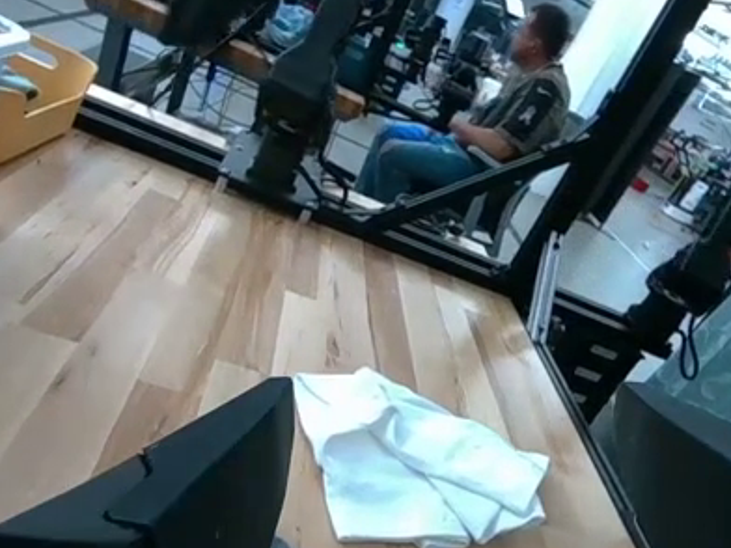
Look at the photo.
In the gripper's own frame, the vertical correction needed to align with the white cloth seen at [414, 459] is 19 centimeters down.
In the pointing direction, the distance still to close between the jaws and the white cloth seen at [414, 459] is 27 centimeters.
